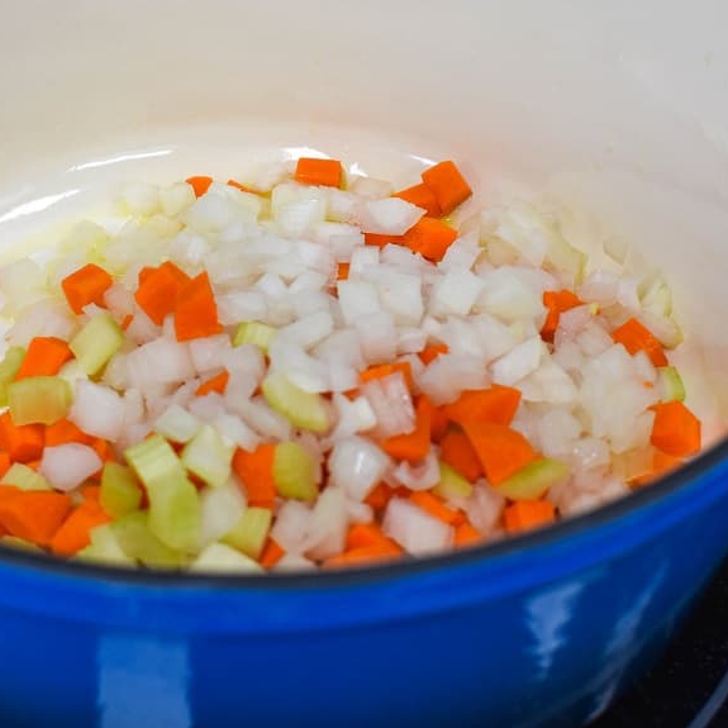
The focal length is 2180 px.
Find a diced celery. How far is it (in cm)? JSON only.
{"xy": [166, 494], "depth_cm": 37.7}
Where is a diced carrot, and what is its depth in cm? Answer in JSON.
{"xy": [23, 510], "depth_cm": 38.4}
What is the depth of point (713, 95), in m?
0.41
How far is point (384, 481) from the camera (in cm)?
38.5
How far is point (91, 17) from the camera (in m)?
0.47
